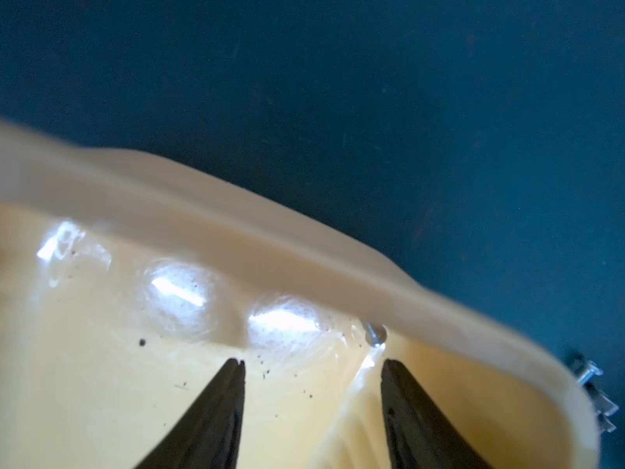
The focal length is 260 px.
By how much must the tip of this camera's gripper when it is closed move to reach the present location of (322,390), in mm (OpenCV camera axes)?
(3, 17, 23)

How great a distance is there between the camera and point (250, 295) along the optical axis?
0.100m

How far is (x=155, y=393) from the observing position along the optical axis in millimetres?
110

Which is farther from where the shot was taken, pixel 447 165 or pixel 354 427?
pixel 354 427

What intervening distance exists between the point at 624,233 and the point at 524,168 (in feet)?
0.208

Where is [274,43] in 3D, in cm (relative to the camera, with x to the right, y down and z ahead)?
(-1.1, -5.4, 7.7)

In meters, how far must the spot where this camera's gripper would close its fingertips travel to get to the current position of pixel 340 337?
0.019

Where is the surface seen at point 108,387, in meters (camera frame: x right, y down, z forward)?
(-0.082, 0.057, 0.107)

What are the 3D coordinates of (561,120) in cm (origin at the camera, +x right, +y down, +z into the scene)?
(9.2, -4.0, 9.5)

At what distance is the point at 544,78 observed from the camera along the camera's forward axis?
0.294 ft

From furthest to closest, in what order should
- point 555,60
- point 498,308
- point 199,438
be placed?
point 498,308
point 555,60
point 199,438

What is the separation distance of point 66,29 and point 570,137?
0.169 m

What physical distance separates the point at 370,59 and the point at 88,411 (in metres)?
0.164

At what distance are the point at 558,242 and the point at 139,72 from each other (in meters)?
0.167

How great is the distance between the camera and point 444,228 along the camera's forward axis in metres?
0.103

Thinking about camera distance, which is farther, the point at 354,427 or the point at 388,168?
the point at 354,427

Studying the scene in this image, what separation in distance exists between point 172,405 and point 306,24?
0.142 m

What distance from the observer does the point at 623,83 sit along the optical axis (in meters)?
0.093

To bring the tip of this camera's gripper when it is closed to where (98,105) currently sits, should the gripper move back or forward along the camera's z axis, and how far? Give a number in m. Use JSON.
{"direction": "back", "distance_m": 0.019}

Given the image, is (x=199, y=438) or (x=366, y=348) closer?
(x=199, y=438)

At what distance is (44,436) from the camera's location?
112mm

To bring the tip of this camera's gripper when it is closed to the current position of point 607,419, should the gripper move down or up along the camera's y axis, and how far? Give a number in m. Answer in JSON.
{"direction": "down", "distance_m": 0.055}

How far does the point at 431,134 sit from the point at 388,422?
0.094m

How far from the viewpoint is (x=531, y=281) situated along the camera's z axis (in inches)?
4.59

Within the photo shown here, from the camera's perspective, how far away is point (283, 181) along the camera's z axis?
9.0 cm

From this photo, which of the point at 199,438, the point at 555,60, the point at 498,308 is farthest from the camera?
the point at 498,308

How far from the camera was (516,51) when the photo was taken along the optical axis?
0.281ft
